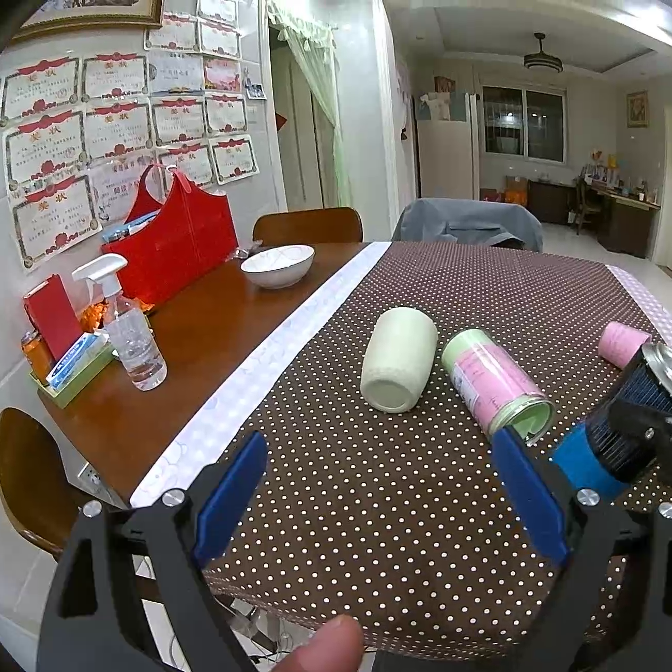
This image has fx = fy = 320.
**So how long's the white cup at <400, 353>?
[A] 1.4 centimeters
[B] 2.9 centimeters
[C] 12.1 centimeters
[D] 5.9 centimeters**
C

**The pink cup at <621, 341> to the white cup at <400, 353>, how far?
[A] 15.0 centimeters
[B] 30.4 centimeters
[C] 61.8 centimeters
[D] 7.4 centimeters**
B

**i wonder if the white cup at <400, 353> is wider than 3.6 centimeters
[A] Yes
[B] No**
A

